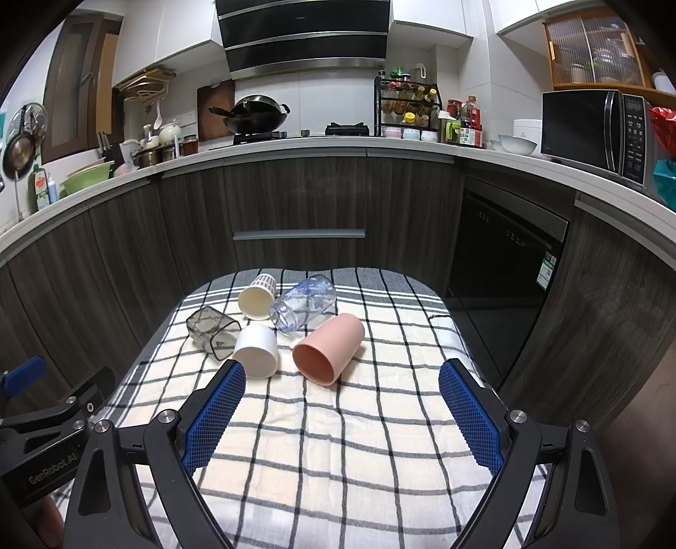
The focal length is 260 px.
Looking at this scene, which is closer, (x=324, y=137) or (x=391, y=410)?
(x=391, y=410)

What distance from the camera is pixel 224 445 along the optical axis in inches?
10.27

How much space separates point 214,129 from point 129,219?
2.806 feet

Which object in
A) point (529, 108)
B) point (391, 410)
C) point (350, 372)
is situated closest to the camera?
point (391, 410)

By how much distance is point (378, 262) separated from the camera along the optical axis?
1139 mm

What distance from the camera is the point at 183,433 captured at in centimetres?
6.2

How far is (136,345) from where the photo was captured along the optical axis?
33.65 inches

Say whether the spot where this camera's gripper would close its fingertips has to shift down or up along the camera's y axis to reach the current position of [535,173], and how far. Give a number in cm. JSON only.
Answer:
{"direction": "up", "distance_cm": 31.0}

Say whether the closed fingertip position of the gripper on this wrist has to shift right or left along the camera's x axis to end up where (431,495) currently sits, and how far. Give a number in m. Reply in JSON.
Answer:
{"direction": "right", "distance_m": 0.096}

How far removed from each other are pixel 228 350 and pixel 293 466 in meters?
0.233

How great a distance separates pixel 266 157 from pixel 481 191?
2.665ft

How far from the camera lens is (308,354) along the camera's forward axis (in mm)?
375

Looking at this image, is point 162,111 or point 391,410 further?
point 162,111

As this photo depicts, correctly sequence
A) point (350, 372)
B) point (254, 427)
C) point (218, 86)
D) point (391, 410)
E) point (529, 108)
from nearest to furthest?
point (254, 427)
point (391, 410)
point (350, 372)
point (529, 108)
point (218, 86)

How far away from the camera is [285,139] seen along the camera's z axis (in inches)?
33.49

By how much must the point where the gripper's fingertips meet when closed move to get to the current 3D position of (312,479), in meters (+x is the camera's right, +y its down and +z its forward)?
(-0.034, 0.174, 0.106)

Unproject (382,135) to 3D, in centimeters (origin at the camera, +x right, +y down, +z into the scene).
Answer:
(20.1, -76.2, 110.8)

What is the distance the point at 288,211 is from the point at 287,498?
99.9cm

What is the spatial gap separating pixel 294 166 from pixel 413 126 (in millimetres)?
658

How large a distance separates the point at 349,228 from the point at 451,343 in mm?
744

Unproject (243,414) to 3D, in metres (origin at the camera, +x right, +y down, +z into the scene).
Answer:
(-0.134, 0.168, 0.308)

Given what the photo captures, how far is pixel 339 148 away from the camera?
887mm

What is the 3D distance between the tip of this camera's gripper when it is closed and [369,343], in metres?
0.314

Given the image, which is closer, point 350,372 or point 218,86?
point 350,372

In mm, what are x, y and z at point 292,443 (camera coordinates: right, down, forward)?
(-60, 186, 275)

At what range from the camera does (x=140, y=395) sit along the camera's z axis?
30.5 cm

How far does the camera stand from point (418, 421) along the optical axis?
0.301 m
